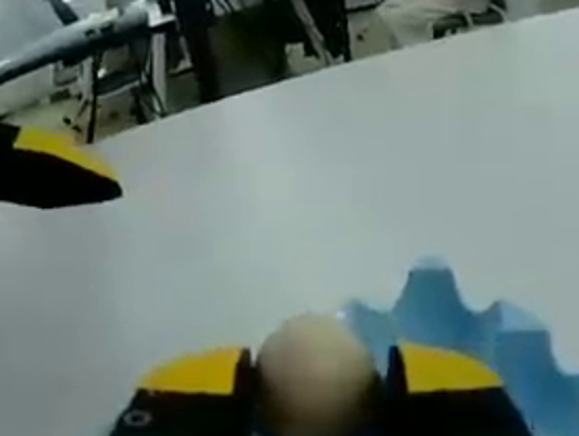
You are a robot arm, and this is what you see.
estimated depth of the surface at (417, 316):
16.2 centimetres.
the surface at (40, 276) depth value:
25.3 centimetres.
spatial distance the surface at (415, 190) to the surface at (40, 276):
24.9 centimetres.
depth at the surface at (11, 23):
323.6 centimetres.
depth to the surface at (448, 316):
15.5 centimetres.
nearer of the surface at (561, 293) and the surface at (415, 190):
The surface at (561, 293).
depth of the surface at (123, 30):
45.7 centimetres.
